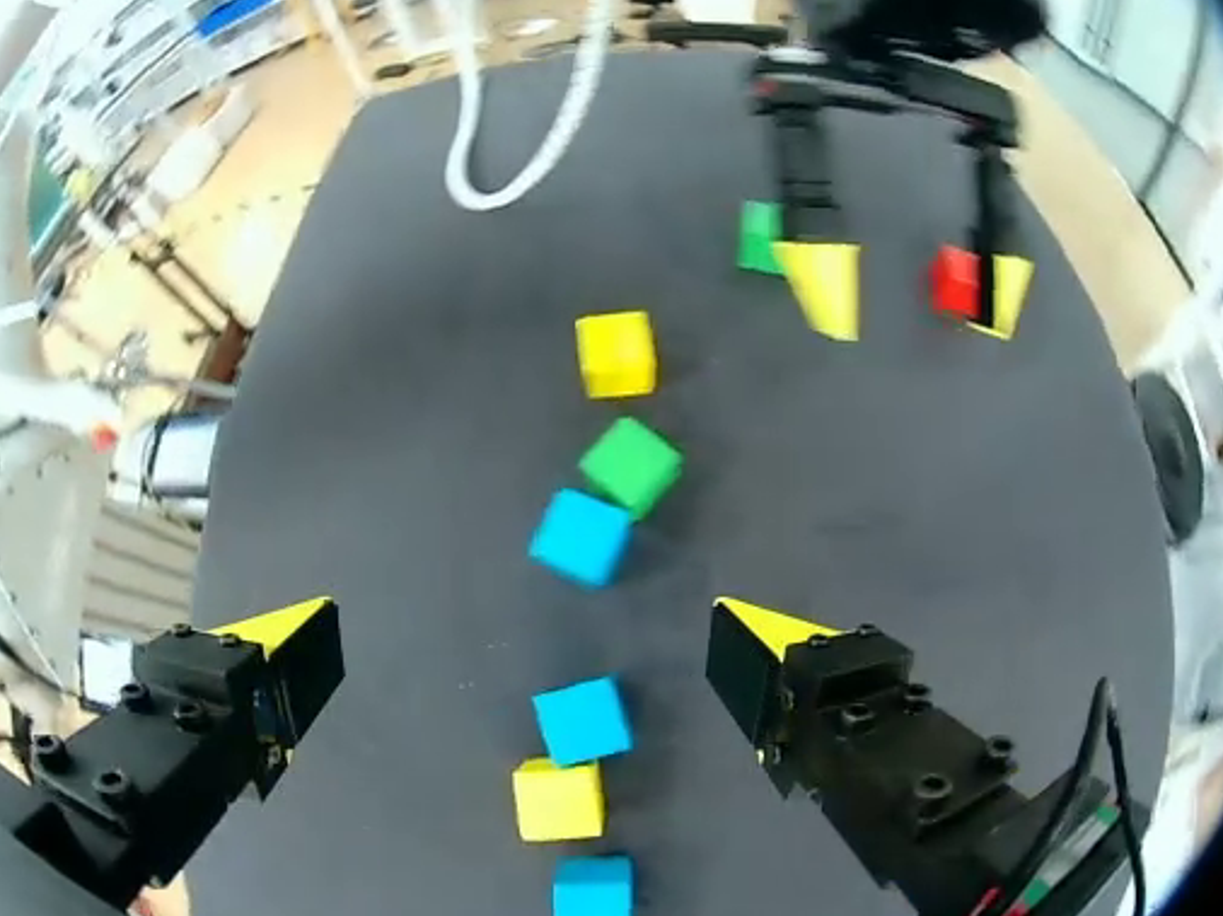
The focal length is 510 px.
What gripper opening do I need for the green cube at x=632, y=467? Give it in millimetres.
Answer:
About 35 millimetres.
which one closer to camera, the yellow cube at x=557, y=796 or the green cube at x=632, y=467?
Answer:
The yellow cube.
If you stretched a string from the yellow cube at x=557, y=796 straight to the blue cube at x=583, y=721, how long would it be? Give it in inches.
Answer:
About 1.3 inches.
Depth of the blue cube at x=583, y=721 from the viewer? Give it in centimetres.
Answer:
About 16.6 centimetres.
